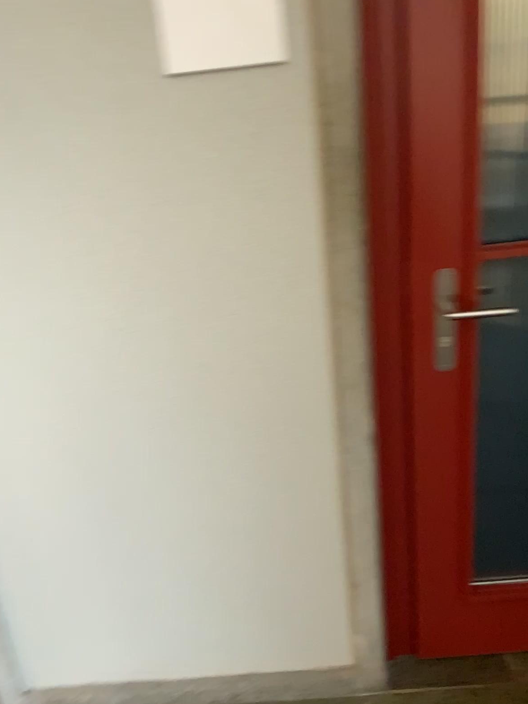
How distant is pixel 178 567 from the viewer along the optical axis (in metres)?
1.69

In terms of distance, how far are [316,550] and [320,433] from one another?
12.6 inches

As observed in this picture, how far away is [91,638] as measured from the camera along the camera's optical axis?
177 cm

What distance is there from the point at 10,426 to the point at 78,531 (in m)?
0.30

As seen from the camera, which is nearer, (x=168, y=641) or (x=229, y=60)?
(x=229, y=60)

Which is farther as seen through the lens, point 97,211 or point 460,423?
point 460,423

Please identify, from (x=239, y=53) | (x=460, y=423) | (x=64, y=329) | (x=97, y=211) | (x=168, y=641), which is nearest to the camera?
(x=239, y=53)

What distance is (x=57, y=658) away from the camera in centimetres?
179

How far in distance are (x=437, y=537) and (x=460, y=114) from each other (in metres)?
0.98

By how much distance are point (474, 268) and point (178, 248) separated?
60 cm

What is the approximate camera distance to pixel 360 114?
1.37 m

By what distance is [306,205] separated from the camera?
1349 mm

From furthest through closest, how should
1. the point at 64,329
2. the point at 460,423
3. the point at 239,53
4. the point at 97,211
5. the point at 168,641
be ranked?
the point at 168,641 > the point at 460,423 > the point at 64,329 > the point at 97,211 > the point at 239,53

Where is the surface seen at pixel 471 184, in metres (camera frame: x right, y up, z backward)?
(0.40, 0.32, -1.38)

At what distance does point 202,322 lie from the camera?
1.44 metres

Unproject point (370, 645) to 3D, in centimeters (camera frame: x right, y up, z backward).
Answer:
(26, -73, -177)

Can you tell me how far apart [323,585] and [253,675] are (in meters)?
0.33

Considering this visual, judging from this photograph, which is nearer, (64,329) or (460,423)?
(64,329)

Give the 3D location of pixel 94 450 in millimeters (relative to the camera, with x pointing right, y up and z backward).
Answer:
(-370, -215, -1553)

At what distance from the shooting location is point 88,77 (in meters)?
1.26

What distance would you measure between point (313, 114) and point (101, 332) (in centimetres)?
59

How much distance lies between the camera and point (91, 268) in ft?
4.57

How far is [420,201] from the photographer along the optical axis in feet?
4.62
